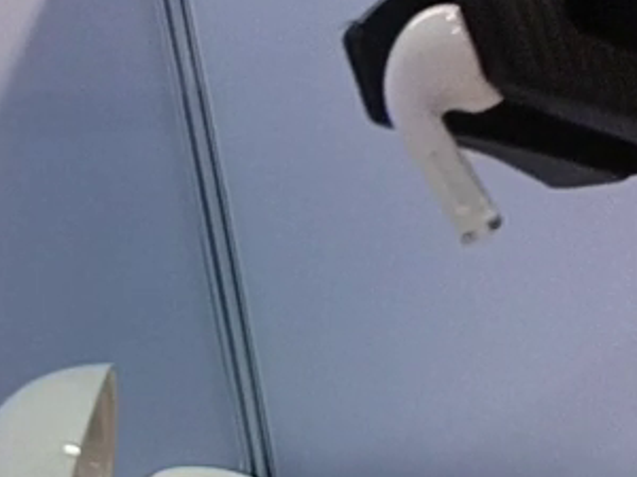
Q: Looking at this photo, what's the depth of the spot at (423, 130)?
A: 9.4 centimetres.
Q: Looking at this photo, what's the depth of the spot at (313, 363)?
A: 90.2 centimetres.
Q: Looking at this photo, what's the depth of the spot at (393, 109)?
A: 9.5 centimetres.
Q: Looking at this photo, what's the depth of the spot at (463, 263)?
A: 80.4 centimetres.
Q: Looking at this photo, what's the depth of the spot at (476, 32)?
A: 8.4 centimetres.
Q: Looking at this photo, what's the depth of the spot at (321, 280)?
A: 88.2 centimetres.
